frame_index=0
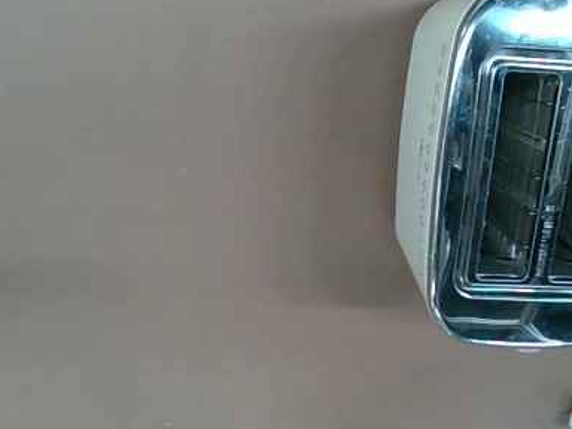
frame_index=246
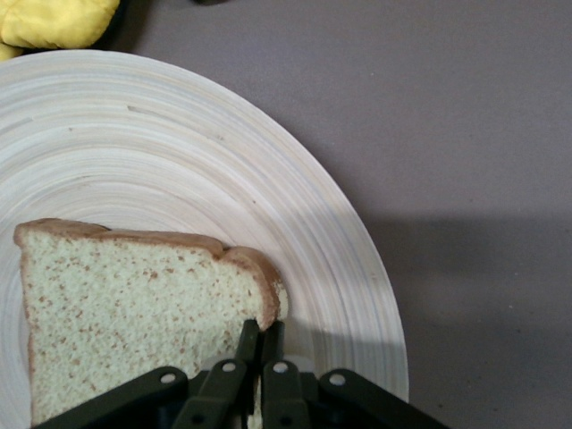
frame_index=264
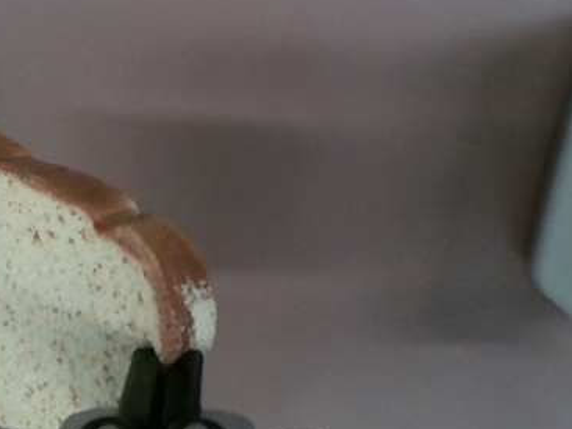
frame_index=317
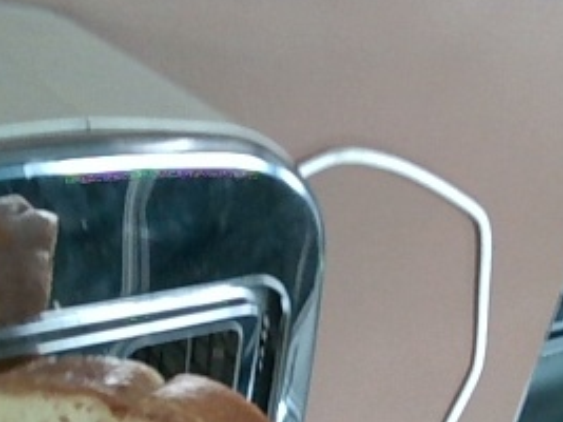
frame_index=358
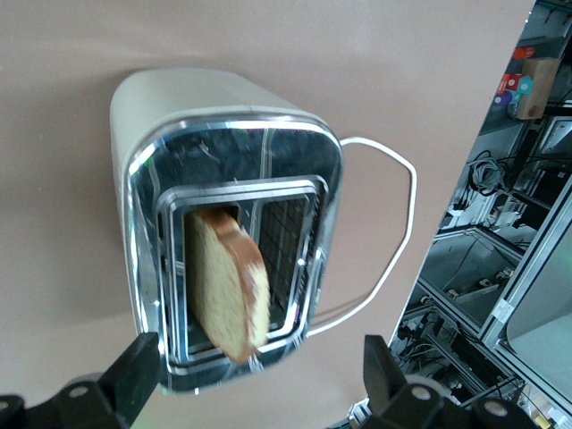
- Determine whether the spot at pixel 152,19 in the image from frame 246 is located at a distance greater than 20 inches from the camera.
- No
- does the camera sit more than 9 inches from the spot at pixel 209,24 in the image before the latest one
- Yes
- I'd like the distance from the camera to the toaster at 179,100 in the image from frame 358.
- 8.5 inches
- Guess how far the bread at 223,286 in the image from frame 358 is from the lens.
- 9.0 inches
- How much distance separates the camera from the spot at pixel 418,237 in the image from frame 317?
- 21.4 inches
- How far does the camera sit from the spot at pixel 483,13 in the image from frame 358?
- 18.4 inches
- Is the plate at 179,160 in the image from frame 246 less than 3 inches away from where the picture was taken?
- No
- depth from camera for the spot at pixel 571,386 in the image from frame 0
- 24.0 inches
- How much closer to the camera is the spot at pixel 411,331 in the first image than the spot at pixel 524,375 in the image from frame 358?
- 26.2 inches
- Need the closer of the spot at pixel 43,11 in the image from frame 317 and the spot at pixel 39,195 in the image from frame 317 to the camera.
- The spot at pixel 39,195 in the image from frame 317
